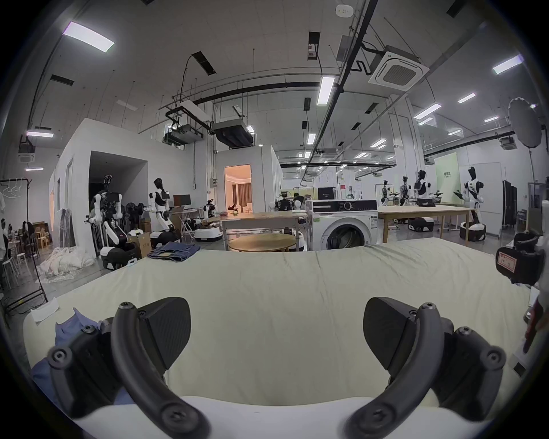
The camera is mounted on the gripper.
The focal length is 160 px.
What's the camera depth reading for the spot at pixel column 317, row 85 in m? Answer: 2.91
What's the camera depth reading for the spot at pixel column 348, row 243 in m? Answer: 1.31
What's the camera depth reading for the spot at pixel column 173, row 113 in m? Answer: 3.94
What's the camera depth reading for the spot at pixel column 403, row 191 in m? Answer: 4.20
